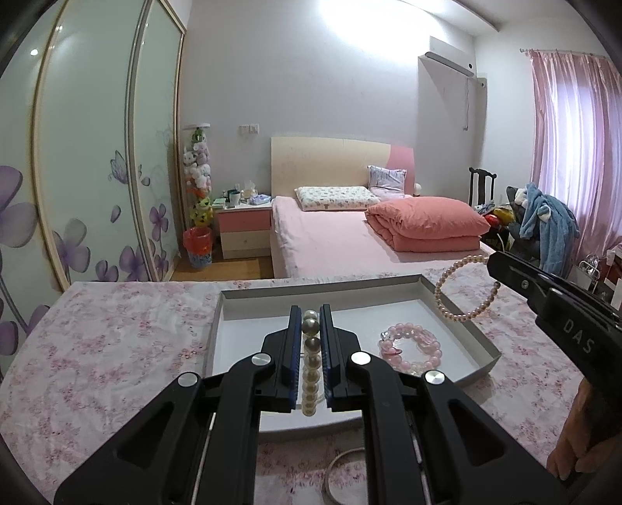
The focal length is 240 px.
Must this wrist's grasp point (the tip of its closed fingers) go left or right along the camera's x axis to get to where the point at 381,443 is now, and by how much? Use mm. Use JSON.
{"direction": "right", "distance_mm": 17}

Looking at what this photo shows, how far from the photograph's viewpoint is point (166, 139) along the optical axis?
5.071 ft

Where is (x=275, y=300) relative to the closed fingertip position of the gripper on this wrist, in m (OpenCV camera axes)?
(-0.050, 0.034, 0.204)

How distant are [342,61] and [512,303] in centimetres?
241.3

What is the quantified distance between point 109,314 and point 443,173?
3.092 meters

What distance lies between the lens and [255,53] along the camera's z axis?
1.592 metres

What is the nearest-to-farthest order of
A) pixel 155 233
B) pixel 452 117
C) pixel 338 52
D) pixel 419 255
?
pixel 419 255 < pixel 155 233 < pixel 338 52 < pixel 452 117

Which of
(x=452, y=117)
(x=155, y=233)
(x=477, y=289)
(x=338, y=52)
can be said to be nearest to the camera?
(x=477, y=289)

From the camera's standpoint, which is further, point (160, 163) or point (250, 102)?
point (250, 102)

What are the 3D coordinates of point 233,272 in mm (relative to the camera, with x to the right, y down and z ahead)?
(-616, 156, 1847)

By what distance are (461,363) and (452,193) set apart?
2.976m

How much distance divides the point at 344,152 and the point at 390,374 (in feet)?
7.465

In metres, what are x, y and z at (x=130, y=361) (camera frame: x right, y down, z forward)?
(-0.226, 0.137, 0.215)

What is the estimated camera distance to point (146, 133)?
1199mm

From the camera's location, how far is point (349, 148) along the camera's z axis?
6.873 ft

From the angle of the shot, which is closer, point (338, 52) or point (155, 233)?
point (155, 233)

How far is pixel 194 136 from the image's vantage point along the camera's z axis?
167.9 cm

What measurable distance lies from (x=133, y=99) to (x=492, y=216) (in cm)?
299.1

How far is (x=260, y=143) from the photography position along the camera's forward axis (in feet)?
6.513

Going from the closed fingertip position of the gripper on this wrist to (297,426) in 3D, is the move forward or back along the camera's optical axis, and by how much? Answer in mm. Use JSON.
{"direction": "forward", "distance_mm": 49}

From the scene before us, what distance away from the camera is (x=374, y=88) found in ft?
6.334

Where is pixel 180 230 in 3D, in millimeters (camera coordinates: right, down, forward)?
(-1204, -205, 1996)

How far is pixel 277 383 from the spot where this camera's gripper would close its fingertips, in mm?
62

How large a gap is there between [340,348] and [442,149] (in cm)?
299.6

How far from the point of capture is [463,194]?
2.622 metres

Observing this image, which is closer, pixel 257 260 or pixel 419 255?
pixel 419 255

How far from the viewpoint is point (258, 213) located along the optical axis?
1.893 m
